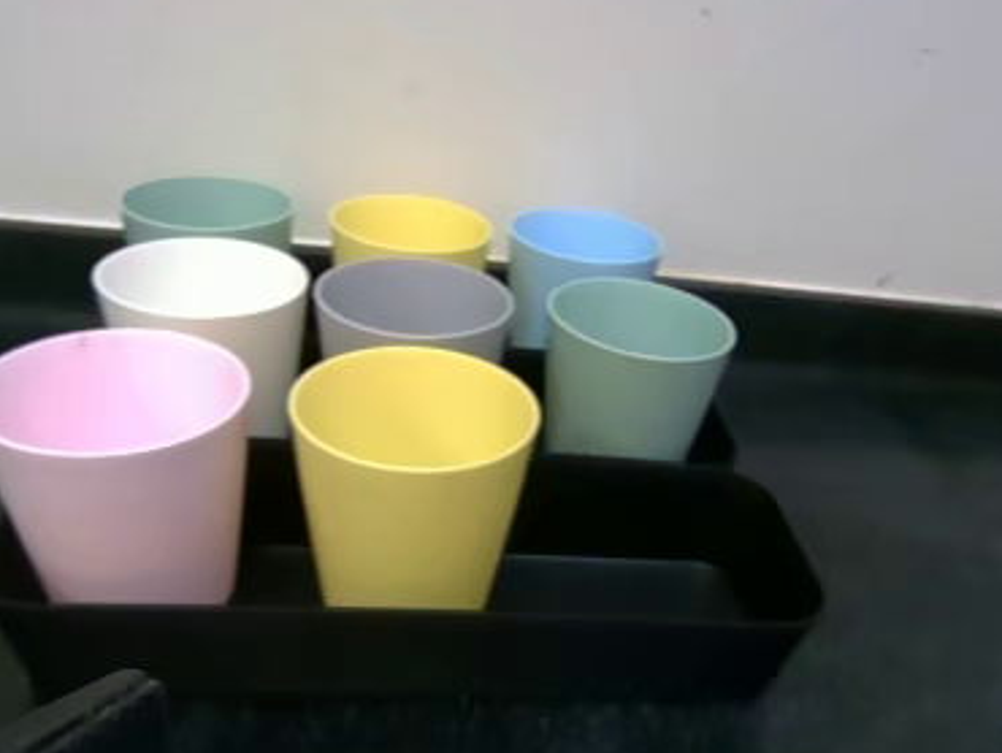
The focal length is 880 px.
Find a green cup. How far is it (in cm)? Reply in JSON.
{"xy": [610, 377], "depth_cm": 34.3}
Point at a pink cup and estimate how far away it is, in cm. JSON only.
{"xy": [101, 407], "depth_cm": 28.5}
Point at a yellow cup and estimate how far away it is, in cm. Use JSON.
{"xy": [412, 415], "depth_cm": 31.1}
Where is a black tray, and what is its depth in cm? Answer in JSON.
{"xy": [689, 570], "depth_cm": 36.4}
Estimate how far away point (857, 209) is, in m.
0.503
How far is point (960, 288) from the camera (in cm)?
53.6
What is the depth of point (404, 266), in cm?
37.6
